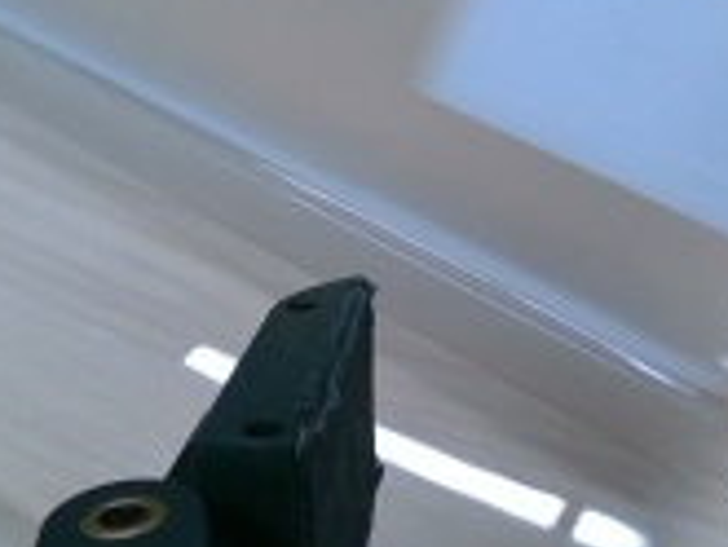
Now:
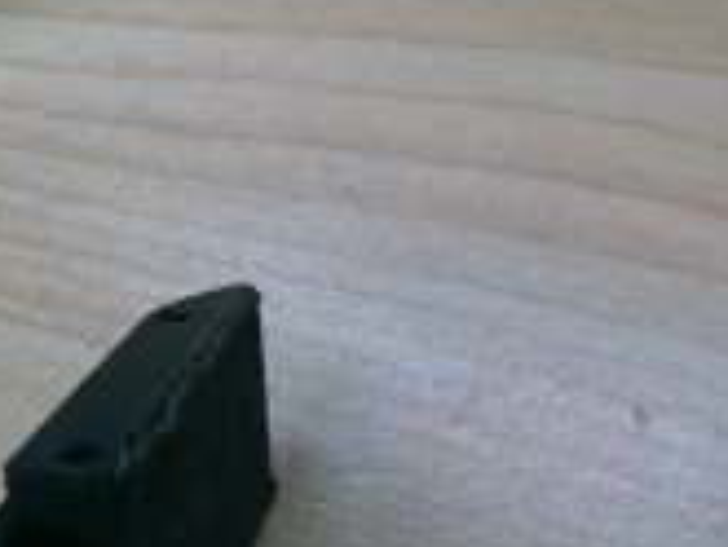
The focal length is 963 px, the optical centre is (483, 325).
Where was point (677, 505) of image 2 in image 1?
out of view
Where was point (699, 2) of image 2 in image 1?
out of view
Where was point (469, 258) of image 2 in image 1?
out of view
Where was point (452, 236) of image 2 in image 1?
out of view
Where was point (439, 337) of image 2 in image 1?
out of view
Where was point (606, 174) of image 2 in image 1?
out of view
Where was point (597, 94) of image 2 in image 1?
out of view
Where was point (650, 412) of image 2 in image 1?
out of view
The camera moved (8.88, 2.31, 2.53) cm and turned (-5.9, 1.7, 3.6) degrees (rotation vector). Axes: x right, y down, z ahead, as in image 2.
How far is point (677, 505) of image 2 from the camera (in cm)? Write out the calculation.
In image 1: out of view, so can't triangulate
Estimated depth ≈ 10.5 cm
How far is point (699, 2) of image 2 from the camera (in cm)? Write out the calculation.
In image 1: out of view, so can't triangulate
Estimated depth ≈ 14.1 cm
